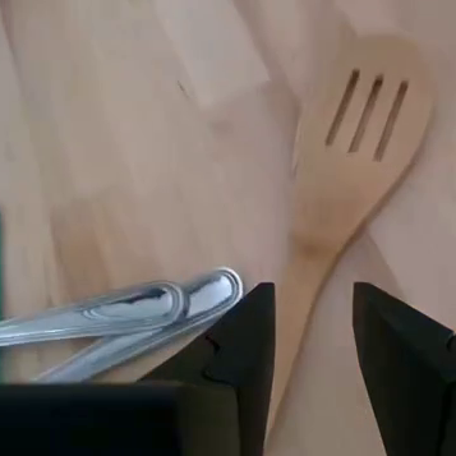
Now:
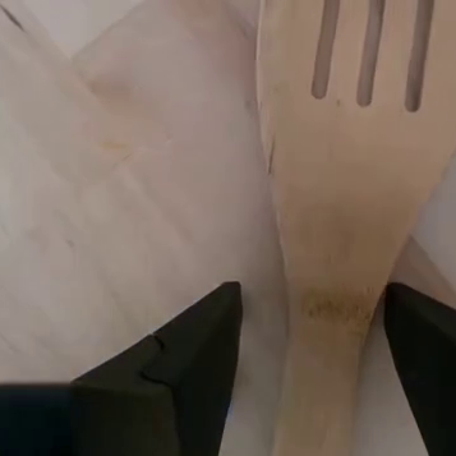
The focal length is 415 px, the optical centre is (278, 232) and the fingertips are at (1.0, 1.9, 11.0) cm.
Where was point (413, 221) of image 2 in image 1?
[365, 215]
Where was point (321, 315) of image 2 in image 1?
[306, 251]
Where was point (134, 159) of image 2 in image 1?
[222, 162]
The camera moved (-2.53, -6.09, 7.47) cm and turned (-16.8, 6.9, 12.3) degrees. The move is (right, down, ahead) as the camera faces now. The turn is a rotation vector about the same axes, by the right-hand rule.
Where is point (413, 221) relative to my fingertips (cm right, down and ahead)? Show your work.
Match in image 1: (365, 215)
Lens distortion: small
Corrected for the turn = (365, 215) rotated by (16.8, -6.9, -12.3) degrees = (298, 76)
Parallax in y = 76 - 221 = -145 px
Pixels from centre = 76 - 232 = -156 px
Depth = (focal length · move down - pixels from centre · move ahead) / parallax = (415 · (-6.09) - (-156) · 7.47) / (-145) = (-2527.35 - (-1165.32)) / (-145) = -1362.03 / (-145) = 9.4 cm
Right of the camera = (x - centre x) · depth / focal length = (413 - 278) · 9.4 / 415 = 3.1 cm
Down from the camera = (y - centre y) · depth / focal length = (221 - 232) · 9.4 / 415 = -0.2 cm
Offset = (right, down, depth) - fingertips = (3.1, -0.2, 9.4) - (1.0, 1.9, 11.0) = (2.1, -2.1, -1.6) cm
Would closing now pinch that exact spot? no
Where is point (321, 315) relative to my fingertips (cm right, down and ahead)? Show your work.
Match in image 1: (306, 251)
Lens distortion: small
Corrected for the turn = (306, 251) rotated by (16.8, -6.9, -12.3) degrees = (246, 127)
Parallax in y = 127 - 315 = -188 px
Pixels from centre = 127 - 232 = -105 px
Depth = (focal length · move down - pixels from centre · move ahead) / parallax = (415 · (-6.09) - (-105) · 7.47) / (-188) = (-2527.35 - (-784.35)) / (-188) = -1743 / (-188) = 9.3 cm
Right of the camera = (x - centre x) · depth / focal length = (321 - 278) · 9.3 / 415 = 1.0 cm
Down from the camera = (y - centre y) · depth / focal length = (315 - 232) · 9.3 / 415 = 1.9 cm
Offset = (right, down, depth) - fingertips = (1.0, 1.9, 9.3) - (1.0, 1.9, 11.0) = (0.0, 0.0, -1.7) cm
Would closing now pinch that exact spot? yes
